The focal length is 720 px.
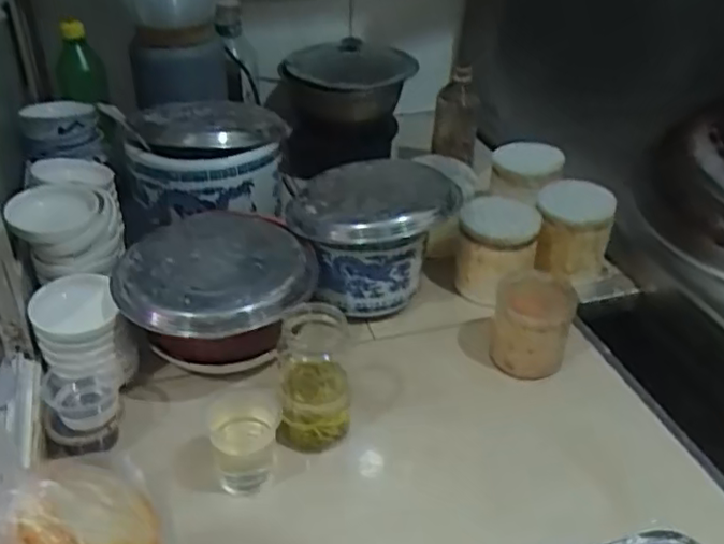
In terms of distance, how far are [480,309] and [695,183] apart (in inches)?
16.27

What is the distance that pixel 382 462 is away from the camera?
69.9cm

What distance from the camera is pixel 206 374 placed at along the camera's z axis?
2.495 feet

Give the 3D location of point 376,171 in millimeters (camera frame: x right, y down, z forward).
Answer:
(18, -124, 893)

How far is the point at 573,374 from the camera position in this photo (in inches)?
31.95

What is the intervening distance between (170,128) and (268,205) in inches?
5.71

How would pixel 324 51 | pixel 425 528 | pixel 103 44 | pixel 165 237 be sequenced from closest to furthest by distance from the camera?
pixel 425 528 < pixel 165 237 < pixel 103 44 < pixel 324 51

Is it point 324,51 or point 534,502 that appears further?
point 324,51

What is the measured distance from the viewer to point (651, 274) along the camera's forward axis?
40.09 inches

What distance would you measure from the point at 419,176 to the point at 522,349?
259 mm

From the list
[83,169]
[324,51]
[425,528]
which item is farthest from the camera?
[324,51]

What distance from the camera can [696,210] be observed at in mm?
1057

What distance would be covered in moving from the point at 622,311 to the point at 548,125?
18.41 inches

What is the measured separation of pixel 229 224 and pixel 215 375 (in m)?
0.17

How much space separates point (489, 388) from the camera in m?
0.79

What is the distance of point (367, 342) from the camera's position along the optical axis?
851 millimetres

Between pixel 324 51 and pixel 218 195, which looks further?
pixel 324 51

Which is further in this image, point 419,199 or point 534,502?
point 419,199

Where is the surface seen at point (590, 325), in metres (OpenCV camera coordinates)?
(0.283, 0.066, 0.896)

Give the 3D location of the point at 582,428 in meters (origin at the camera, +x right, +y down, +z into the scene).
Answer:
(0.225, 0.159, 0.735)

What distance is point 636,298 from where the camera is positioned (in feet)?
3.07

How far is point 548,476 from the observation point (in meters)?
0.70

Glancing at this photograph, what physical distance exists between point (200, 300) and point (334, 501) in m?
0.22
